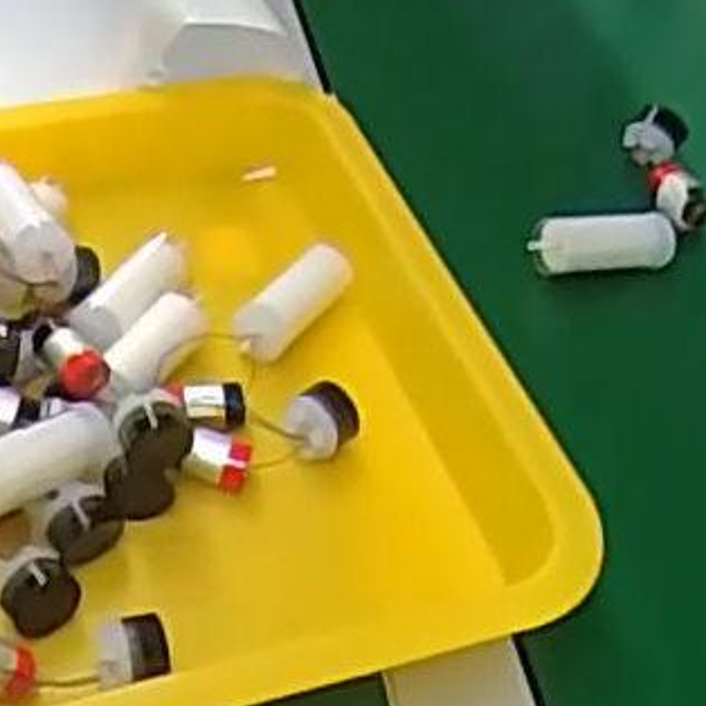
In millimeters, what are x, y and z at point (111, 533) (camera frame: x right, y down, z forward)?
(-73, 54, 432)

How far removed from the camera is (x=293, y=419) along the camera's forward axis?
462 millimetres

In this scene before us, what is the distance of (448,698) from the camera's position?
1.368 feet

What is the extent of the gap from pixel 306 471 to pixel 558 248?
0.484ft

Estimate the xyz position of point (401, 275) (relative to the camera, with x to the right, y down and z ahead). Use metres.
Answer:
(0.016, -0.027, 0.502)

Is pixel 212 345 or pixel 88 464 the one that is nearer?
pixel 88 464

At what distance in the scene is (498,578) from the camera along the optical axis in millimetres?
416

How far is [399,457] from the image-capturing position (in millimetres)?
464

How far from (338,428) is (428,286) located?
0.198 feet

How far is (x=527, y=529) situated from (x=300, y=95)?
0.219 metres

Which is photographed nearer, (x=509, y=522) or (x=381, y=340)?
(x=509, y=522)

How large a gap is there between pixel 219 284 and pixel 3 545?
16.4 centimetres

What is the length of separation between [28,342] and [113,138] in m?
0.122

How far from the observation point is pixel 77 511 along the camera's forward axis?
42.2 cm

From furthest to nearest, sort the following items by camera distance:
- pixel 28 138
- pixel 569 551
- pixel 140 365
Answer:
pixel 28 138 → pixel 140 365 → pixel 569 551

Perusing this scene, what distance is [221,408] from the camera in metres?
0.471

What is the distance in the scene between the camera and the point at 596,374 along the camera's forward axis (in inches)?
21.14

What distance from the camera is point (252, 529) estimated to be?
0.458 meters

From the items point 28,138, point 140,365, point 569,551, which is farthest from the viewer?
point 28,138

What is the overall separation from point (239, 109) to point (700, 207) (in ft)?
0.616

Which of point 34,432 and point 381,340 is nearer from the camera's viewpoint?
point 34,432

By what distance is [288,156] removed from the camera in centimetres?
56.7

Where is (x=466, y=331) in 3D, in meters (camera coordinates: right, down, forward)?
(0.037, -0.007, 0.476)
